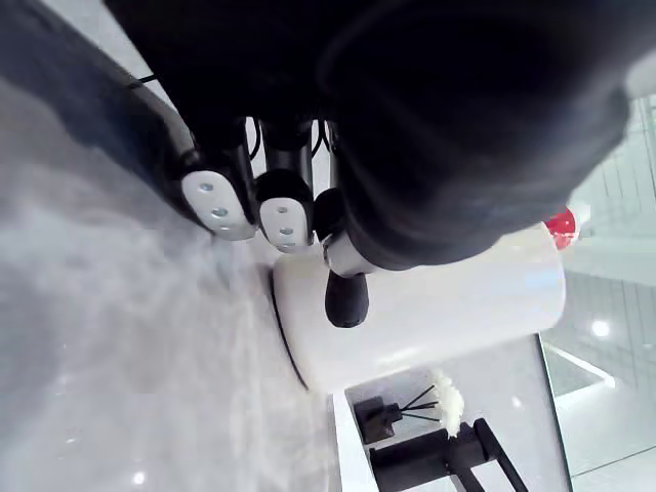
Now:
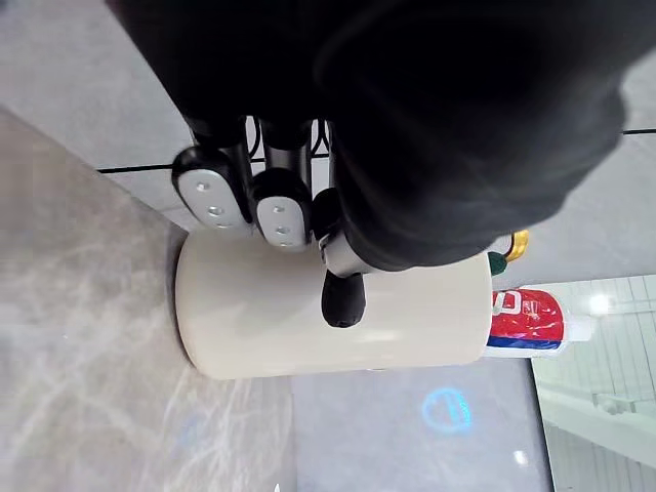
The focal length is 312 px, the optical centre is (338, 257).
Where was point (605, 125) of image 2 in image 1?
on the gripper
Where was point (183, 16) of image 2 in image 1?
on the gripper
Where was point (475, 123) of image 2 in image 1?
on the gripper
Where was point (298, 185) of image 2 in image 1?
on the gripper
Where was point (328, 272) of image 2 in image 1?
on the gripper
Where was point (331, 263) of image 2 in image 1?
on the gripper
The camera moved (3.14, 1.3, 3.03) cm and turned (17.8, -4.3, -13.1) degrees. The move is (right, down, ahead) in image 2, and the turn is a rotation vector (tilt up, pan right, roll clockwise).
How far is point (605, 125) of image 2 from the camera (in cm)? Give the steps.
Same point in image 1: it moves with the camera, so can't triangulate
Depth: about 5.2 cm
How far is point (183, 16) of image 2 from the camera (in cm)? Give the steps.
Same point in image 1: it moves with the camera, so can't triangulate
Depth: about 5.5 cm
